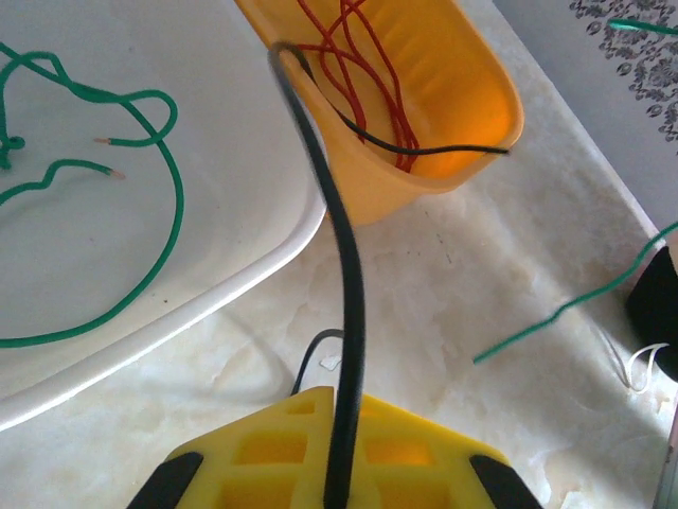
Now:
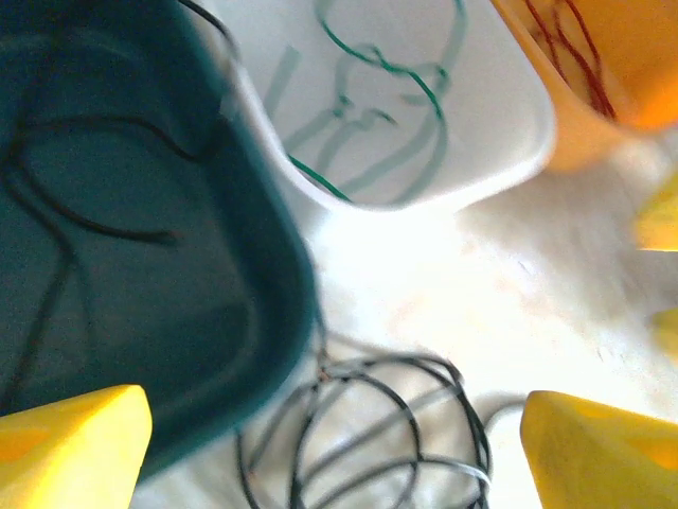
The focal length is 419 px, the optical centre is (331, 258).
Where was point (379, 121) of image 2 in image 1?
[85, 176]
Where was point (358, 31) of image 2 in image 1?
[49, 31]
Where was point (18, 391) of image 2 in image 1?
out of view
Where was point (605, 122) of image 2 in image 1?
[393, 171]
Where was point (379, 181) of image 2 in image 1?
[82, 278]
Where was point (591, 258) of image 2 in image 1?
[407, 329]
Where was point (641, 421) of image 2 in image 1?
on the gripper
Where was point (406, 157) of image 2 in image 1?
[132, 230]
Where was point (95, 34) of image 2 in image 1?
out of view
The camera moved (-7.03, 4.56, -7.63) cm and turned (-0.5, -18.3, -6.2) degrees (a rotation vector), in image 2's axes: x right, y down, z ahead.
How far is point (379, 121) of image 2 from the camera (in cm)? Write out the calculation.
Same point in image 1: (85, 176)
Lens distortion: small
With the camera's turn undone = (85, 176) rotated by (0.5, 18.3, 6.2) degrees = (249, 165)
Parallax in x = 249 - 379 = -130 px
Pixels from centre = 249 - 331 = -82 px
Depth = (focal length * move right - pixels from centre * move ahead) / parallax = (419 * (-7.03) - (-82) * (-7.63)) / (-130) = (-2945.57 - 625.66) / (-130) = -3571.23 / (-130) = 27.5 cm
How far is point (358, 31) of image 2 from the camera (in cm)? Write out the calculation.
Same point in image 1: (49, 31)
Lens distortion: small
With the camera's turn undone = (49, 31) rotated by (0.5, 18.3, 6.2) degrees = (234, 38)
Parallax in x = 234 - 358 = -124 px
Pixels from centre = 234 - 331 = -97 px
Depth = (focal length * move right - pixels from centre * move ahead) / parallax = (419 * (-7.03) - (-97) * (-7.63)) / (-124) = (-2945.57 - 740.11) / (-124) = -3685.68 / (-124) = 29.7 cm
